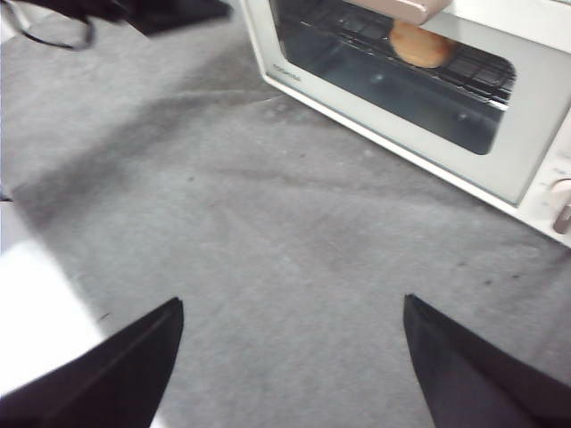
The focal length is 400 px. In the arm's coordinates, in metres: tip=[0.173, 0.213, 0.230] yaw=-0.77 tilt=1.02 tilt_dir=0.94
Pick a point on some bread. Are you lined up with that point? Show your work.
Bread: at (419, 46)
Where the gripper would land if lowered straight down: (356, 426)
Error right in the picture ≈ 0.085 m
Error up in the picture ≈ 0.255 m
Picture right, in the arm's axes = (cos(yaw), sin(yaw)) = (cos(-0.77), sin(-0.77)) = (0.718, -0.696)
Picture up, in the arm's axes = (-sin(yaw), cos(yaw)) = (0.696, 0.718)
Move = error right · picture right + error up · picture up = 0.085 · (0.718, -0.696) + 0.255 · (0.696, 0.718) = (0.239, 0.124) m
Goal = tip + move = (0.173, 0.213) + (0.239, 0.124) = (0.412, 0.337) m
Distance to move = √(0.239² + 0.124²) = 0.269 m
Lined up (within 0.02 m)? 0.269 ≥ 0.02, so no
